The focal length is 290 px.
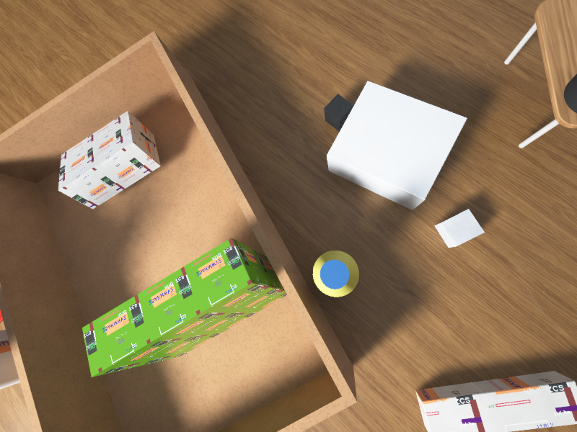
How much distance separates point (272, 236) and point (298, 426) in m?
0.23

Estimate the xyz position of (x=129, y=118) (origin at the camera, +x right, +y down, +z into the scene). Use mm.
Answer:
(-276, -169, 508)

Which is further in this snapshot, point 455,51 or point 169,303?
point 455,51

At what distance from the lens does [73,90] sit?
47.8cm

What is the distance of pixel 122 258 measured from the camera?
0.54 m

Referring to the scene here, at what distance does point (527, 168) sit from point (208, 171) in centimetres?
52.1

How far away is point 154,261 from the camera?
52.8cm

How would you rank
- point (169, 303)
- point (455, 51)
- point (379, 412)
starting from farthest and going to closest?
1. point (455, 51)
2. point (379, 412)
3. point (169, 303)

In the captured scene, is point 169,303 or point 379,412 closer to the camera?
point 169,303

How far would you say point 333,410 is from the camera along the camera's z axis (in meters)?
0.33

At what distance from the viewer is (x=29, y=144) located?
52.0cm

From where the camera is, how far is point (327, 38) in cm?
54.6

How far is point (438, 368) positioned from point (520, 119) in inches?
15.78

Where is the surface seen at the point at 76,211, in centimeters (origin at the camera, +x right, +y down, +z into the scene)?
(-41.8, -0.9, 57.7)

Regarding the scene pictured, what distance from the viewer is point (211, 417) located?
1.524 feet

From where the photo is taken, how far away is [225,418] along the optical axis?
1.511 ft

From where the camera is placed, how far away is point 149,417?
48.2 centimetres

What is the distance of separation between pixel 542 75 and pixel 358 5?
33.2cm

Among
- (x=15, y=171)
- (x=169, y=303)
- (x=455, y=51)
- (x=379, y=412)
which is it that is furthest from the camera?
(x=15, y=171)

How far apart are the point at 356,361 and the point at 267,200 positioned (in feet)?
0.96

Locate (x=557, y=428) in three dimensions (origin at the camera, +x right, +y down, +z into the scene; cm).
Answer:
(35.4, 28.0, 38.6)

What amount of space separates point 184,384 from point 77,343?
19.7 centimetres
